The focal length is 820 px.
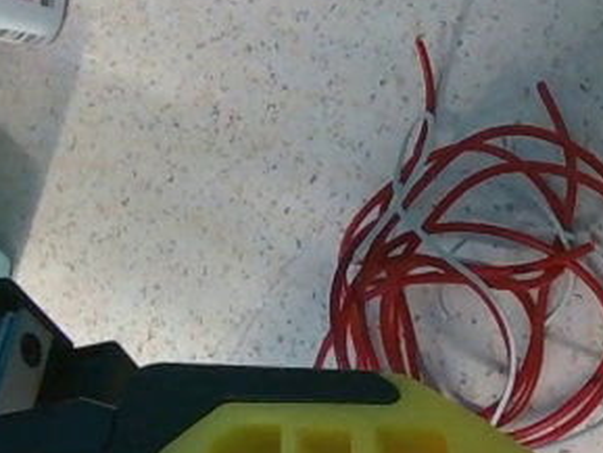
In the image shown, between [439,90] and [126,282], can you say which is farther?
[126,282]

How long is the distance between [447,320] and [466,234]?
1.23 inches

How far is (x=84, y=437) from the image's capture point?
0.117 meters

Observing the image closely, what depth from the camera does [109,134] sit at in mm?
442

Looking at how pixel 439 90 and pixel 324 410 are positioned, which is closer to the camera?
pixel 324 410

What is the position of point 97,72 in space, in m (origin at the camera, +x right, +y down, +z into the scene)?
(-0.103, -0.079, 0.454)

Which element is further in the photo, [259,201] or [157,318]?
[157,318]

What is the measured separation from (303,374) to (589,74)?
0.180 metres

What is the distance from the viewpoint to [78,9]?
472 mm

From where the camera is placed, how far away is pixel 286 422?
0.117 m

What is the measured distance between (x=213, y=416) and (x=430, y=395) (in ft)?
0.103

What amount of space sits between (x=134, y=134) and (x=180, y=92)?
3.8cm

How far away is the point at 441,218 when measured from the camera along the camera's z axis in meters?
0.293

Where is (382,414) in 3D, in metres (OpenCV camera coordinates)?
(0.012, 0.027, 0.117)

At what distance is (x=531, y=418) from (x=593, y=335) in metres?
0.036

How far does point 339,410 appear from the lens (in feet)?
0.388

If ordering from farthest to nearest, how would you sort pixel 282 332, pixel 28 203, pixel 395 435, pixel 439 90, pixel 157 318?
pixel 28 203 → pixel 157 318 → pixel 282 332 → pixel 439 90 → pixel 395 435

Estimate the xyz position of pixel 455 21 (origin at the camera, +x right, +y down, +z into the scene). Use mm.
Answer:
(56, -75, 298)

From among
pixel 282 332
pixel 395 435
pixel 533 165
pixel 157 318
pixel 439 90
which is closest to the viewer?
pixel 395 435

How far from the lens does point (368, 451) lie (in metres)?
0.113

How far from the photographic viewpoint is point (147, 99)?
422mm

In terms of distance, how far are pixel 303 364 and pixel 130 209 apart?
0.138 m

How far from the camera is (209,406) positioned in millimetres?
119
